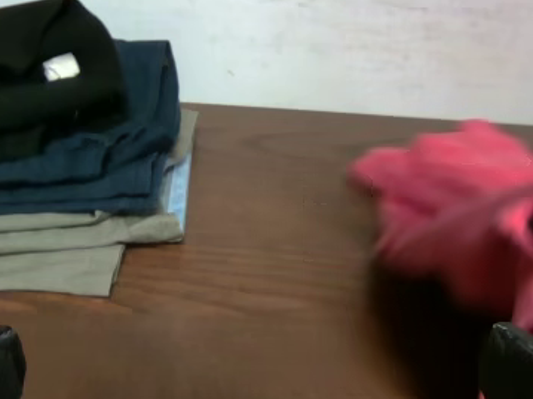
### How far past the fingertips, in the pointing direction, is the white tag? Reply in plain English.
That'd be 34.7 centimetres.

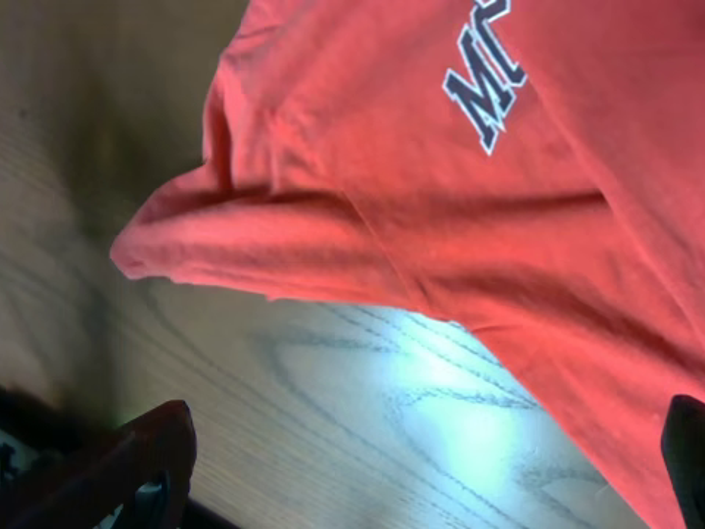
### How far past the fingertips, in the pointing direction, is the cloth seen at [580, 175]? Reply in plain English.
That'd be 16.3 centimetres.

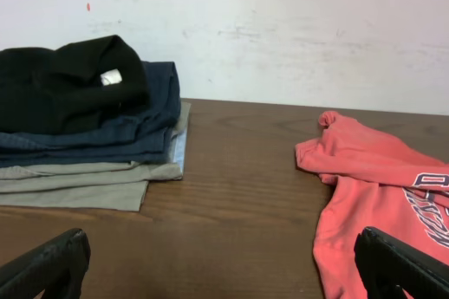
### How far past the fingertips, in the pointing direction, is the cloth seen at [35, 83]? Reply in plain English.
That'd be 29.9 centimetres.

